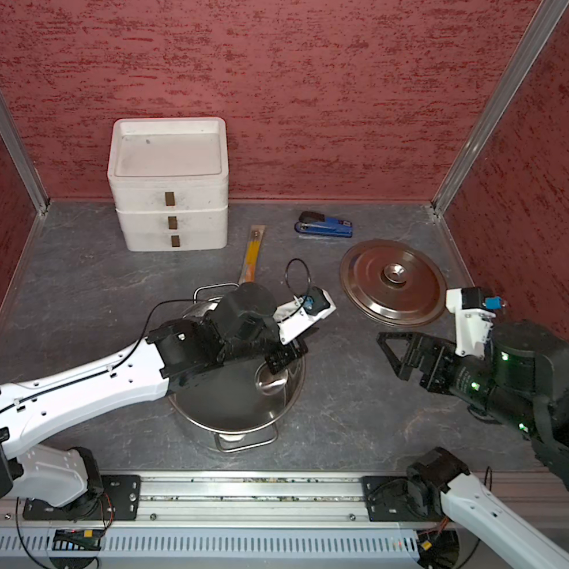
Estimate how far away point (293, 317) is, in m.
0.58
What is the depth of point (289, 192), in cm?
124.9
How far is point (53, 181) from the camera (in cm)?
121.4
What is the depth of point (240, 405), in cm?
91.5
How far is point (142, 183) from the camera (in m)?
0.93
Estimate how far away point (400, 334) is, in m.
0.57
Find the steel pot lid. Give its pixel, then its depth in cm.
(394, 283), 103.8 cm
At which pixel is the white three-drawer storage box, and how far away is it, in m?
(168, 178), 0.931 m
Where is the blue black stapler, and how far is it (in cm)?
(317, 224), 114.9 cm
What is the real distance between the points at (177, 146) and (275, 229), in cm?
35.9
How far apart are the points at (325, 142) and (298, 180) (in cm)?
14.7
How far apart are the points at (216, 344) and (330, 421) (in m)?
0.46
